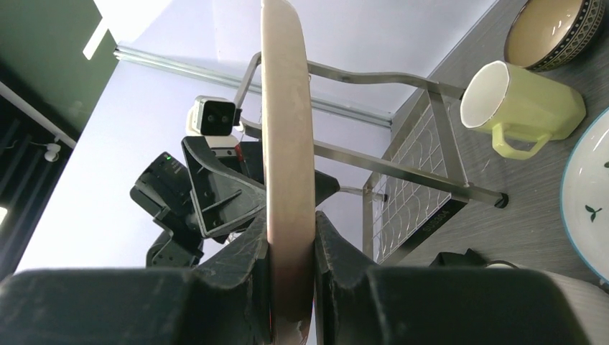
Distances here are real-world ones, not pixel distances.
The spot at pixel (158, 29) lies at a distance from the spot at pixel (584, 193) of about 1.039 m.
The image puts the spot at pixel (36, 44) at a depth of 2.140 m.
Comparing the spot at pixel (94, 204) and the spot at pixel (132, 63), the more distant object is the spot at pixel (132, 63).
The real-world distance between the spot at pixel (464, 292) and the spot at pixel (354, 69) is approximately 0.908 m.
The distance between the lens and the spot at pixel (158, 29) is 0.915 m.
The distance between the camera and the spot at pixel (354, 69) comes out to 0.874 m.
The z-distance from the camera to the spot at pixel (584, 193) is 0.324 m.
